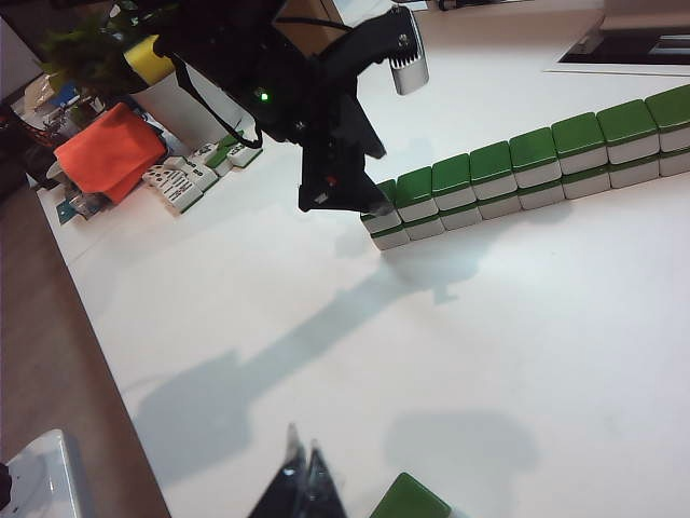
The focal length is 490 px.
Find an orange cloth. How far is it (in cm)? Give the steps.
Position in the image: (106, 157)
Edges: (77, 185), (141, 121)
Span in the image = sqrt((141 - 77)**2 + (185 - 121)**2) = 91 px
True span ~ 15.8 cm
Distance = focal length * true span / span in the image = 490 * 15.8 / 91 = 85.1 cm
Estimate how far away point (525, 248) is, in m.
0.382
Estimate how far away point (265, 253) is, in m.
0.549
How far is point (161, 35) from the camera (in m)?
0.300
